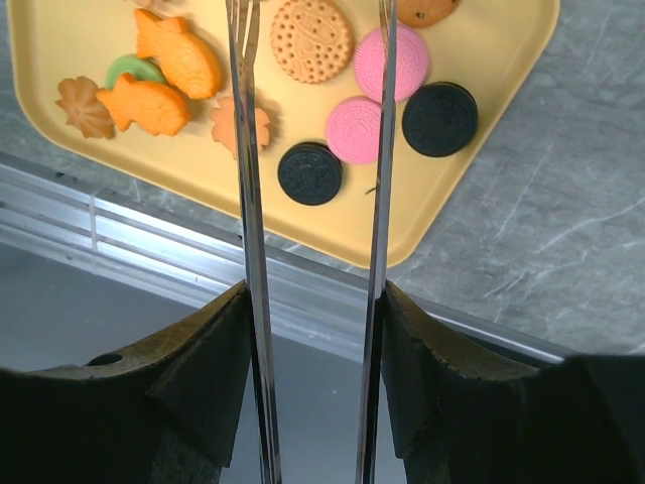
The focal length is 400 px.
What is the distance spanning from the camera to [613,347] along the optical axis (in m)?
0.346

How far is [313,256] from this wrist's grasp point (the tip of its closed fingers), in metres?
0.186

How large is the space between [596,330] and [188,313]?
1.225 ft

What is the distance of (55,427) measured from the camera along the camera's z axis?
48 mm

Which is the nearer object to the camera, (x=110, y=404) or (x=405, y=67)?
(x=110, y=404)

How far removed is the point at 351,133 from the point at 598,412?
0.809 ft

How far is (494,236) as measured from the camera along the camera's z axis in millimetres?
302

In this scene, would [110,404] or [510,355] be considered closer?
[110,404]

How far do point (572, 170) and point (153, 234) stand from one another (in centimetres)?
33.1

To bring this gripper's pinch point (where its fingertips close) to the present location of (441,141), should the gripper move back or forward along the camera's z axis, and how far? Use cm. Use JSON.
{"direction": "forward", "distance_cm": 10.2}

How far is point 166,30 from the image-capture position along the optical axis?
0.777ft

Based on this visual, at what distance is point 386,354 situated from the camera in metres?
0.123

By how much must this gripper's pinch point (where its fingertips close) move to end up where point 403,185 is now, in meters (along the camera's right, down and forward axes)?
(0.058, -0.058, 0.136)

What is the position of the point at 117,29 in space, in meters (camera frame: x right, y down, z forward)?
(-0.137, -0.135, 0.252)

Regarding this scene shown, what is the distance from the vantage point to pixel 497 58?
0.760ft

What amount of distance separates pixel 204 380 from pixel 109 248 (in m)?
0.322

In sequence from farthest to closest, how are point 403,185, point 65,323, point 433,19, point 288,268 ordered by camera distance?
point 65,323
point 288,268
point 403,185
point 433,19

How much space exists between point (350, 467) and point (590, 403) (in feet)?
1.793

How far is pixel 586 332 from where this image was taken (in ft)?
1.119

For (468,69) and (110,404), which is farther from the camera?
(468,69)

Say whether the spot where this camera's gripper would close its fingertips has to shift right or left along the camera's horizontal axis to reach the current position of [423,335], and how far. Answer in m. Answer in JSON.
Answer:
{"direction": "right", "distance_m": 0.027}

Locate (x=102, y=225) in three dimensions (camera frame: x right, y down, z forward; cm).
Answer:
(-20.1, -1.3, 34.7)

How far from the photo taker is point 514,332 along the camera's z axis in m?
0.351

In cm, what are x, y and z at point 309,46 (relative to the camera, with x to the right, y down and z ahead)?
(-1.2, -11.4, 23.4)

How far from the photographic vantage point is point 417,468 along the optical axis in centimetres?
8.3

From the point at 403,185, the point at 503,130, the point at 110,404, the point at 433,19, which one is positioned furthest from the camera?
the point at 403,185

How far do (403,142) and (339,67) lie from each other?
0.065 meters
